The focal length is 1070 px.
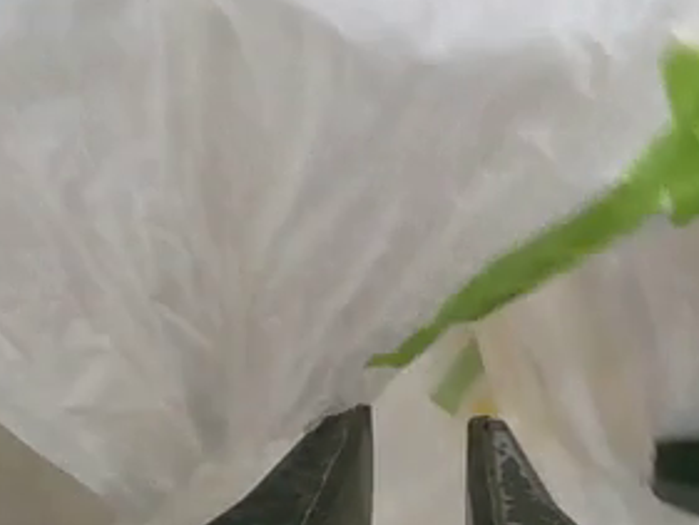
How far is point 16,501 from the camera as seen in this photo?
0.25m

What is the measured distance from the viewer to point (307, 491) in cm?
11.2

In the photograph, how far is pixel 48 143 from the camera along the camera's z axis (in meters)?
0.15

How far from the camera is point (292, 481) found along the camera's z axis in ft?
0.38

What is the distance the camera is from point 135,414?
0.542ft

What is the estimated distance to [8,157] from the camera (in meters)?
0.15

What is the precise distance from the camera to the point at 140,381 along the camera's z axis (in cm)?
16.3

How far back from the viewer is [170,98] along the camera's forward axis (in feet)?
0.47
